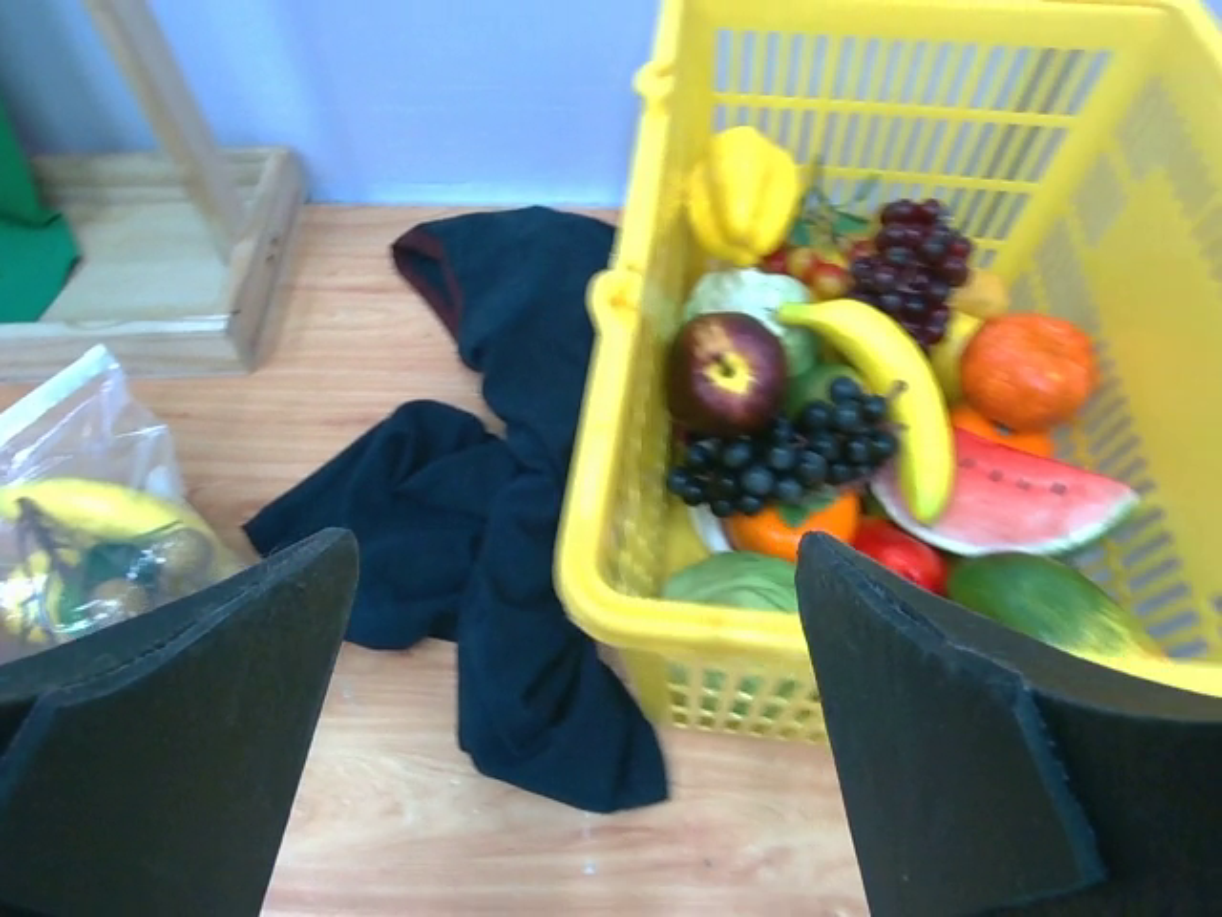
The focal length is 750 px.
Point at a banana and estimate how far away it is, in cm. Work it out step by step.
Location: (871, 339)
Endpoints: (827, 302), (952, 485)
Size in pixels = √((952 - 827)² + (485 - 302)²) = 222 px
Actual size ≈ 13.7 cm
Depth = focal length × actual size / size in pixels = 750 × 13.7 / 222 = 46.3 cm
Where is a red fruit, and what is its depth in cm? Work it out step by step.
Location: (909, 558)
Endpoints: (858, 528), (944, 578)
Size in pixels = √((944 - 858)² + (578 - 528)²) = 99 px
Actual size ≈ 5.6 cm
Depth = focal length × actual size / size in pixels = 750 × 5.6 / 99 = 42.4 cm
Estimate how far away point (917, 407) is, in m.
0.44
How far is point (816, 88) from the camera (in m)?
0.51
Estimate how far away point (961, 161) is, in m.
0.54
